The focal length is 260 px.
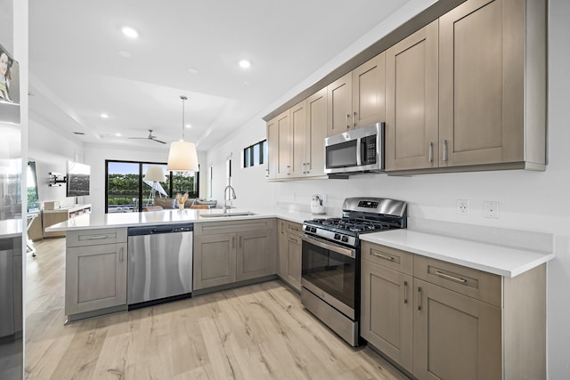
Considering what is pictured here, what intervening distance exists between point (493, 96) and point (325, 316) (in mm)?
1986

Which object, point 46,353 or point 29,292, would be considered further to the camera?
point 29,292

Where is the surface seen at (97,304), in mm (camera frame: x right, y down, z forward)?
(-1746, 1070, 2379)

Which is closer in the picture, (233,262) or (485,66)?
(485,66)

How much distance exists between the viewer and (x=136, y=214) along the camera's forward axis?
3.24 metres

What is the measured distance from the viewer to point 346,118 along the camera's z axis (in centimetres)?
242

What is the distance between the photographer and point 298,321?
2.36 m

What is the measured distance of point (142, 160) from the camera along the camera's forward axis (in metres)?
9.32

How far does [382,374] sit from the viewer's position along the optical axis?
1701mm

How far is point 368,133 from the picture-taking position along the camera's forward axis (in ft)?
6.98

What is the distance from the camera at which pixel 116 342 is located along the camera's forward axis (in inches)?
80.4

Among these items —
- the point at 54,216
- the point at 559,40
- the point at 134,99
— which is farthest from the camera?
the point at 54,216

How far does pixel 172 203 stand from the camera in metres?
7.62

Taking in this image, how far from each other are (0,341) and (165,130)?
22.0ft

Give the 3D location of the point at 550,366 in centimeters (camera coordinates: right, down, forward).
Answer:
(148, 98, 142)

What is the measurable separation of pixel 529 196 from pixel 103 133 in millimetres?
9145

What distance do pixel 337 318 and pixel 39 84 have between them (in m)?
5.14

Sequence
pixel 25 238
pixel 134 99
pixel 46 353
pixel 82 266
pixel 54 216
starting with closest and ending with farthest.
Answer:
pixel 25 238 < pixel 46 353 < pixel 82 266 < pixel 134 99 < pixel 54 216

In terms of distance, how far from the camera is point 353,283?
193cm

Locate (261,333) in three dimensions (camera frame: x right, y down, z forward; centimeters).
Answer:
(-20, 122, 218)

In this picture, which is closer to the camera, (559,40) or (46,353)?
(559,40)

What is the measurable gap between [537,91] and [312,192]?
2.41m

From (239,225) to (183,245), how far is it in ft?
2.14
